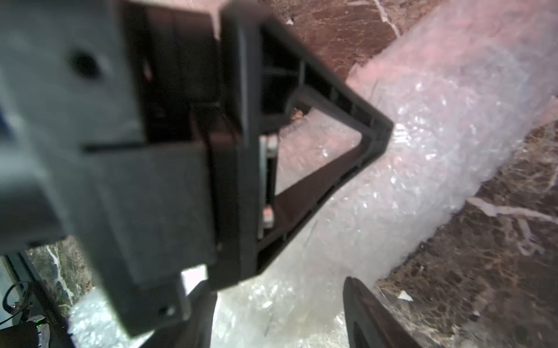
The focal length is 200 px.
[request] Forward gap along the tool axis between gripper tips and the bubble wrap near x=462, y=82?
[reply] Approximately 33 millimeters.
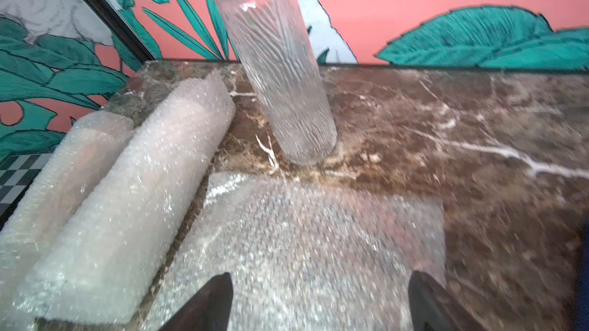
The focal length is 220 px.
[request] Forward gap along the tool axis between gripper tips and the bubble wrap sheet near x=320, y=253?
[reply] Approximately 115 millimeters.
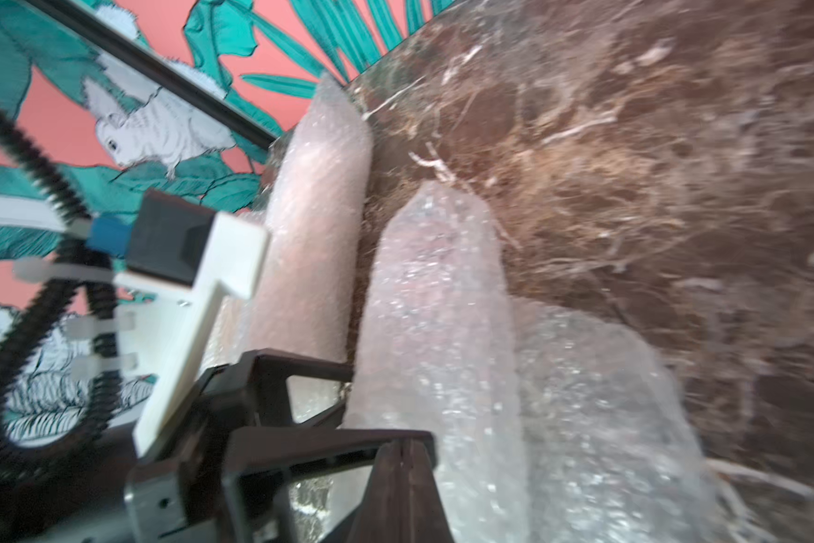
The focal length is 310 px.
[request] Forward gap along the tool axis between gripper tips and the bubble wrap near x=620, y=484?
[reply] Approximately 25 millimeters.
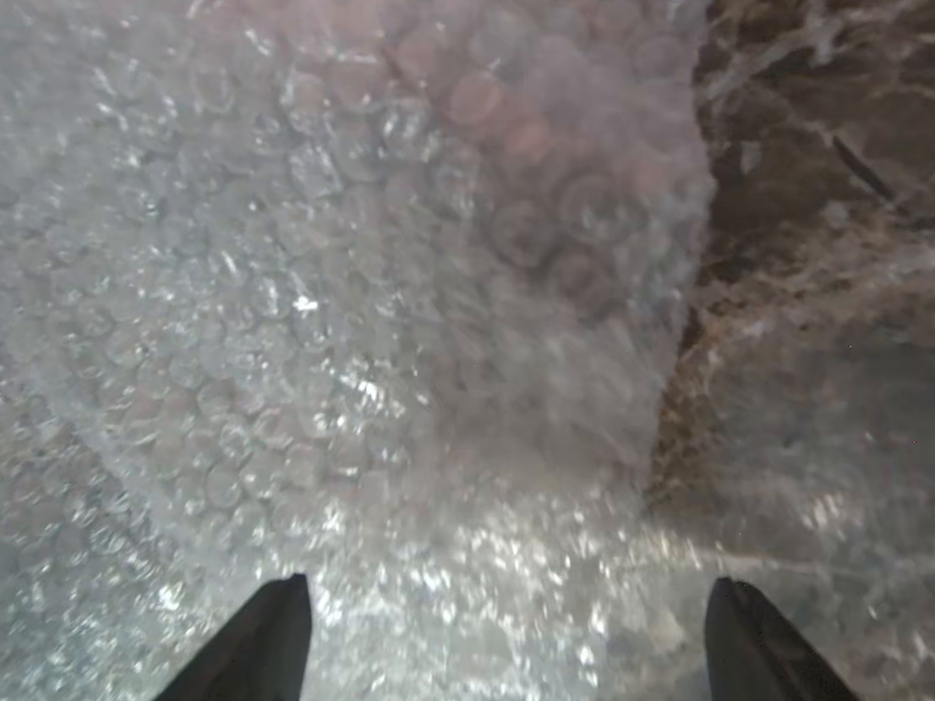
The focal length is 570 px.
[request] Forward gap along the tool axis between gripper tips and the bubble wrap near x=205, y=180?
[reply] Approximately 75 millimeters.
